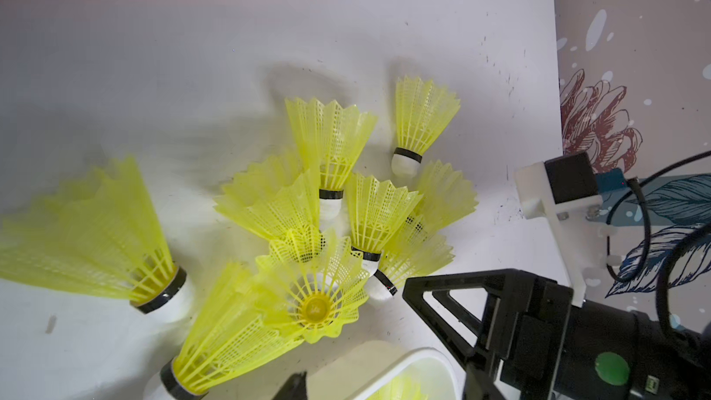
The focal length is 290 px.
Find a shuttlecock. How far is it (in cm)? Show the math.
Position in the image: (331, 130)
Endpoints: (303, 161), (367, 140)
Span in the image = √((367 - 303)² + (161 - 140)²) = 67 px
Real span ≈ 4.6 cm
Distance = focal length · real span / span in the image = 290 · 4.6 / 67 = 19.9 cm
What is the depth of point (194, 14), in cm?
17.6
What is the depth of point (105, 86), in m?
0.150
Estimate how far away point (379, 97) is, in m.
0.269
